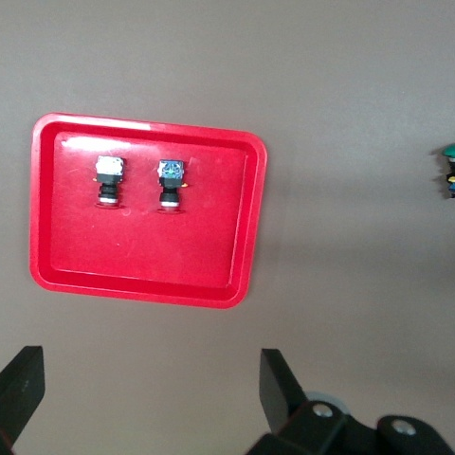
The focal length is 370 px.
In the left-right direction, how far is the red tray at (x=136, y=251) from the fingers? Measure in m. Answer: Left 0.053 metres.
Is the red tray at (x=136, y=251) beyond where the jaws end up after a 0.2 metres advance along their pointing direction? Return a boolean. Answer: True
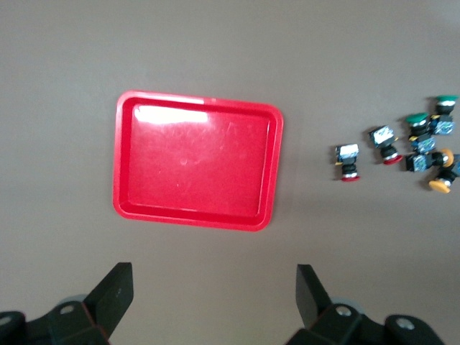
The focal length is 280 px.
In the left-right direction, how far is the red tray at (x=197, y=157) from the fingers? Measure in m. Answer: Left 0.065 metres.
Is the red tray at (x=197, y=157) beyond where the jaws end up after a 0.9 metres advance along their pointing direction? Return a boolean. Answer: False
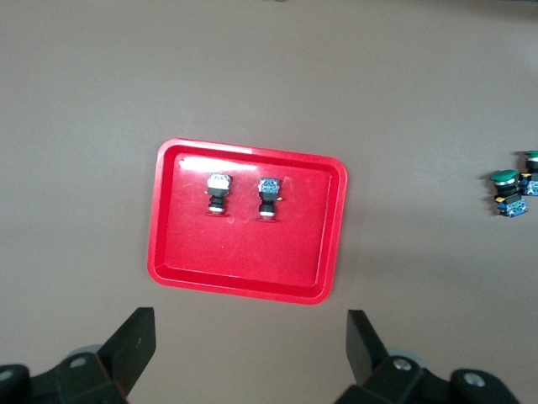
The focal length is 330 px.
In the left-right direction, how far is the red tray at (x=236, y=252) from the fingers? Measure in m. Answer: Left 0.056 metres.
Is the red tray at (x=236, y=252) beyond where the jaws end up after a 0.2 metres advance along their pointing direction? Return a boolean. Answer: True
